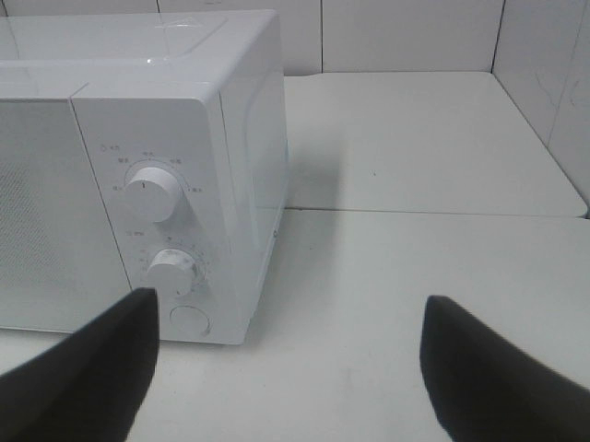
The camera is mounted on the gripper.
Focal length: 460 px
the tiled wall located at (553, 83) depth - 70 cm
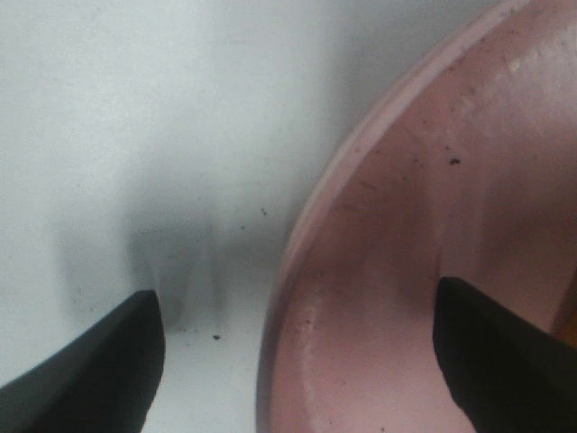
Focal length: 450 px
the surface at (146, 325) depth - 12 cm
